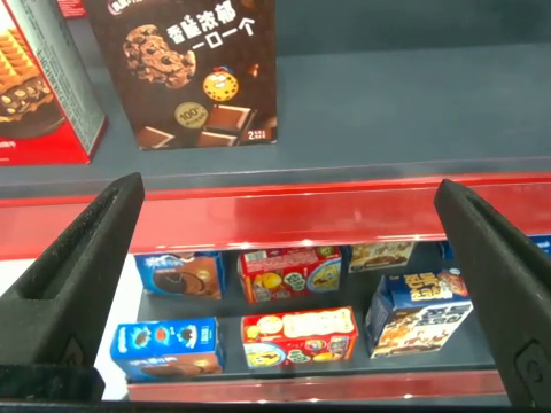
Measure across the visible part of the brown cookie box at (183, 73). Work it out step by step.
True size ≈ 8.7 cm
Edge pixels: (109, 75), (276, 72)
Apparent size = √((276 − 109)² + (75 − 72)²) = 167 px
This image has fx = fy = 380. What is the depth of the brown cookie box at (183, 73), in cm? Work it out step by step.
Distance = focal length × true size ÷ apparent size = 380 × 8.7 ÷ 167 = 19.8 cm
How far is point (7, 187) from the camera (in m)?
0.217
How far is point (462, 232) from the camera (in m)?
0.110
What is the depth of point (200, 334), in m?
0.454
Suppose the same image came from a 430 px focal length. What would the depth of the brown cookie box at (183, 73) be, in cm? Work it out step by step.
Distance = focal length × true size ÷ apparent size = 430 × 8.7 ÷ 167 = 22.4 cm
